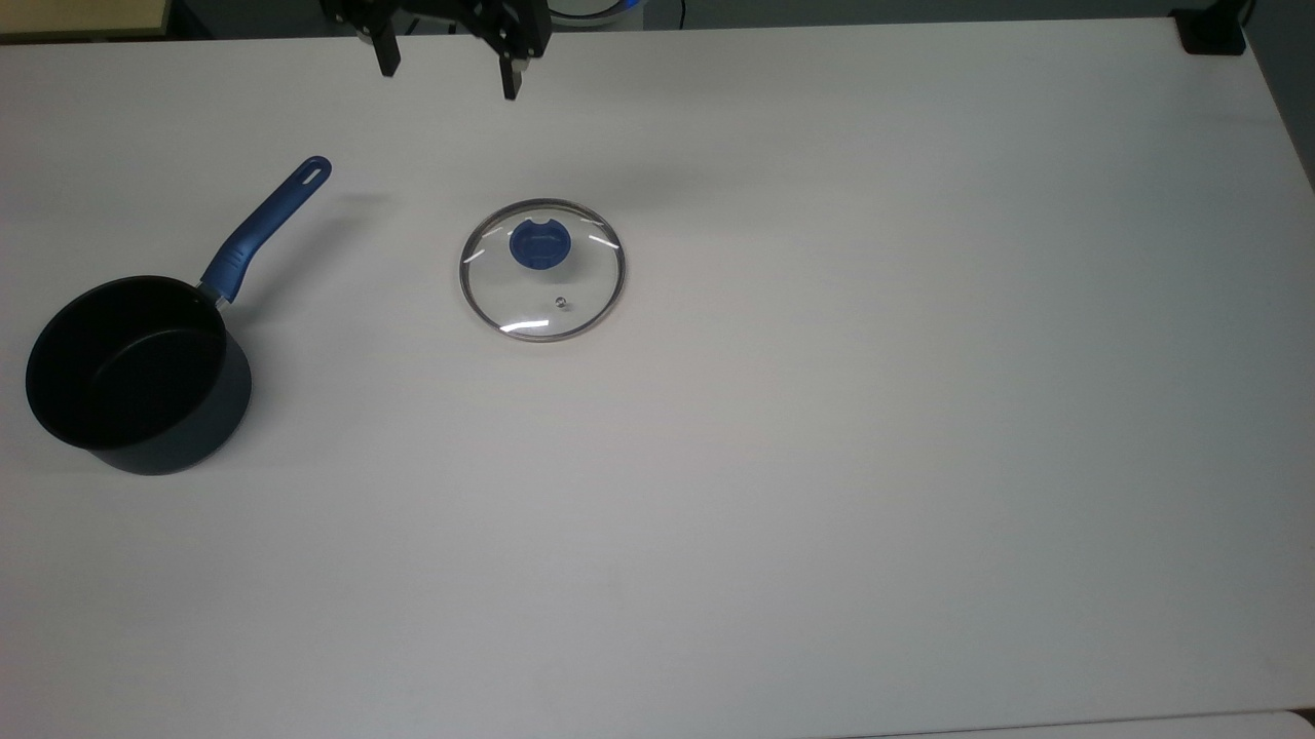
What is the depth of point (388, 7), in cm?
60.6
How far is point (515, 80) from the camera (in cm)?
65.0
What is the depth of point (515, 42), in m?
0.621
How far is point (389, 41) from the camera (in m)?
0.655
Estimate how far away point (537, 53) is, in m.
0.618
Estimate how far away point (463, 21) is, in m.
0.601
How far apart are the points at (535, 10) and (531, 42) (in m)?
0.021
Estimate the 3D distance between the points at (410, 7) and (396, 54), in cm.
6.7
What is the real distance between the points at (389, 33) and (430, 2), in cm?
6.6
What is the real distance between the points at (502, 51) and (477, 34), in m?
0.021
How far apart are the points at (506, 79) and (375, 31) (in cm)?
9.4
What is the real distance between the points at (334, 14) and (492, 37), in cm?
11.3
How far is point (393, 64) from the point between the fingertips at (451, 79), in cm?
4.3
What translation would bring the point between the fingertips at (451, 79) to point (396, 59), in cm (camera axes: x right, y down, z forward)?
-4.1, -1.5, 0.0
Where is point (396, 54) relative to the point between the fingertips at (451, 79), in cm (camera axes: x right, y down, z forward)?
-4.0, -1.7, -0.2
